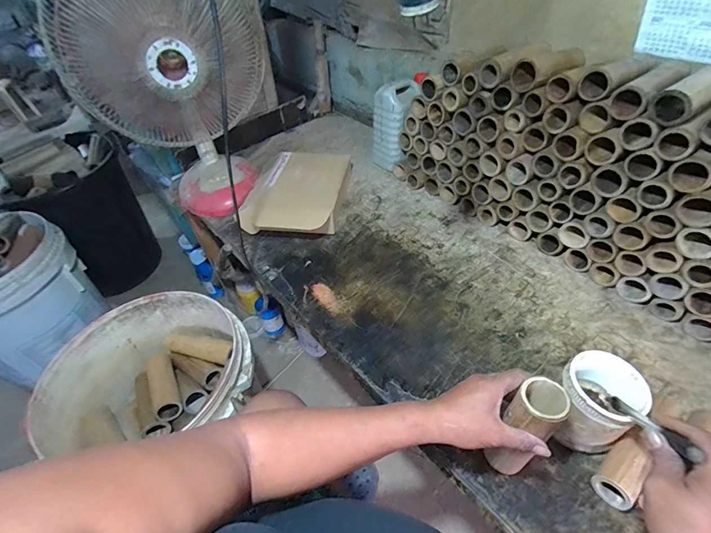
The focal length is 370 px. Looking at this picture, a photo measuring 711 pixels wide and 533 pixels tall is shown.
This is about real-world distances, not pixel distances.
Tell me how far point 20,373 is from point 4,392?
12.99 inches

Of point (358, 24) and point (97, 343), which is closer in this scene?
point (97, 343)

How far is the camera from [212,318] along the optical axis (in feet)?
3.009

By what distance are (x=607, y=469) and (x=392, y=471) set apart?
2.093 feet

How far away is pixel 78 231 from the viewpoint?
129.8 centimetres

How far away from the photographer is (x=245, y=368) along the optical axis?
0.761 meters

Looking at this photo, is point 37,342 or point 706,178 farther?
point 37,342

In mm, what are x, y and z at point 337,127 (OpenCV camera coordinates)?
(-64, -511, 1356)

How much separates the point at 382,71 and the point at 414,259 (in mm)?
725

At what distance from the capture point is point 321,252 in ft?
2.883

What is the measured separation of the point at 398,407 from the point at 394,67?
3.466 ft

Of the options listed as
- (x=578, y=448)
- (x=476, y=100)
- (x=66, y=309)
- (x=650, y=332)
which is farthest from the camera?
(x=66, y=309)

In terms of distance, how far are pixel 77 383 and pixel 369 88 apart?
120.9 cm

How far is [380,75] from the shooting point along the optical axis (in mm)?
1238

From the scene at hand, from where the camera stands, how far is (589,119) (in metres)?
0.695

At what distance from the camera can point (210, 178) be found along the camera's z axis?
1.032 m

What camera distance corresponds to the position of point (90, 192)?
124.0 cm

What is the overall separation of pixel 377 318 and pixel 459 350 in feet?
0.536

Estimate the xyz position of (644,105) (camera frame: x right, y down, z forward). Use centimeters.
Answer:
(46.1, -25.8, 59.3)

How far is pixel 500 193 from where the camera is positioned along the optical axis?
863 millimetres

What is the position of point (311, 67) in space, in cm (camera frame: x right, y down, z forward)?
(-16.1, -73.6, 136.9)

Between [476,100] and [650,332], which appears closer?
[650,332]

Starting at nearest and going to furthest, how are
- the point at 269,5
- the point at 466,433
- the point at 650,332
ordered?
the point at 466,433
the point at 650,332
the point at 269,5
